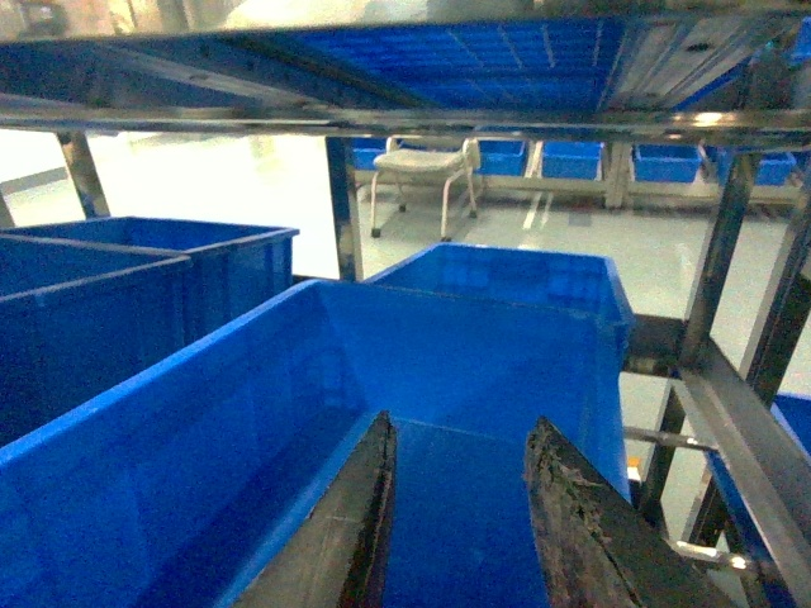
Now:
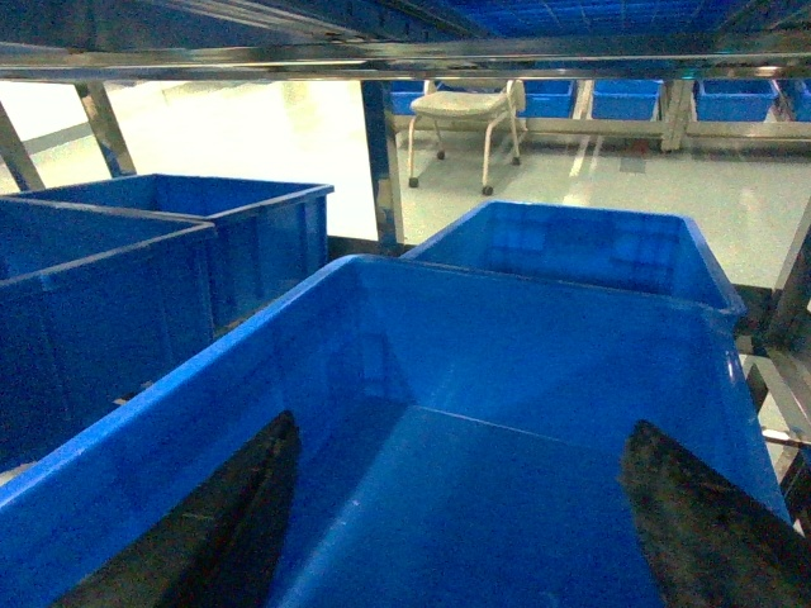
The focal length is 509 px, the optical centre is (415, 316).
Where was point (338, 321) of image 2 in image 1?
[301, 334]
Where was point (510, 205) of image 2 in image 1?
[457, 247]
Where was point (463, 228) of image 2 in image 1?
[413, 264]
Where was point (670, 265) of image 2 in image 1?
[595, 298]
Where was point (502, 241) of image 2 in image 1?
[451, 278]
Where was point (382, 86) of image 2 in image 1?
[345, 143]
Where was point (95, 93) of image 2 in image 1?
[77, 141]
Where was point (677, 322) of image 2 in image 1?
[578, 330]
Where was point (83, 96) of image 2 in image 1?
[64, 144]
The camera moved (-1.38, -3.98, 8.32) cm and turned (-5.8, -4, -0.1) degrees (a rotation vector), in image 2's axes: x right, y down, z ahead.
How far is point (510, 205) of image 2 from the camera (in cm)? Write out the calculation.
Match in image 1: (457, 247)
Lens distortion: small
With the camera's turn undone = (457, 247) rotated by (5.8, 4, 0.1) degrees = (494, 193)
Parallax in x = 494 − 510 = -16 px
Pixels from centre = 494 − 415 = 79 px
Depth = (focal length × move right − pixels from centre × move ahead) ÷ parallax = (509 × (-1.38) − 79 × 8.32) ÷ (-16) = (-702.42 − 657.28) ÷ (-16) = -1359.7 ÷ (-16) = 85.0 cm
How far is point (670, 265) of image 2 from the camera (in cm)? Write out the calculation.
Match in image 1: (595, 298)
Lens distortion: small
With the camera's turn undone = (595, 298) rotated by (5.8, 4, 0.1) degrees = (638, 245)
Parallax in x = 638 − 670 = -32 px
Pixels from centre = 638 − 415 = 223 px
Depth = (focal length × move right − pixels from centre × move ahead) ÷ parallax = (509 × (-1.38) − 223 × 8.32) ÷ (-32) = (-702.42 − 1855.36) ÷ (-32) = -2557.78 ÷ (-32) = 79.9 cm
